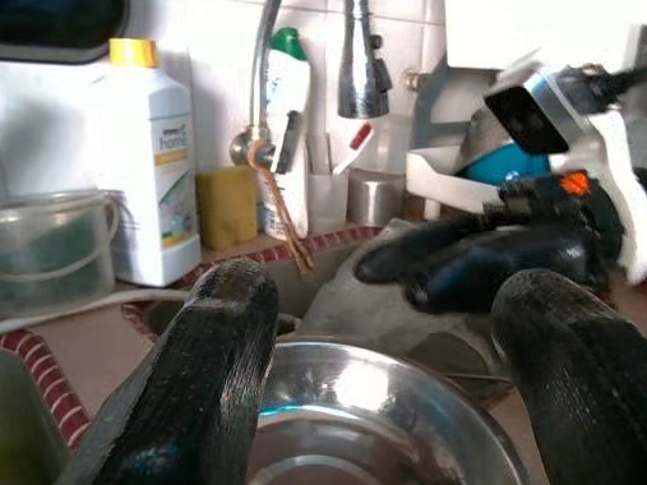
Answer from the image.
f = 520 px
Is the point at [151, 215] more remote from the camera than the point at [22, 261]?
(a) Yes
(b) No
(a) Yes
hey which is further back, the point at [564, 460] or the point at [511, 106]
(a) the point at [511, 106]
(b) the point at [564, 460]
(a) the point at [511, 106]
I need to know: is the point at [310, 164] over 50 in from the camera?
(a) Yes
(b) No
(b) No
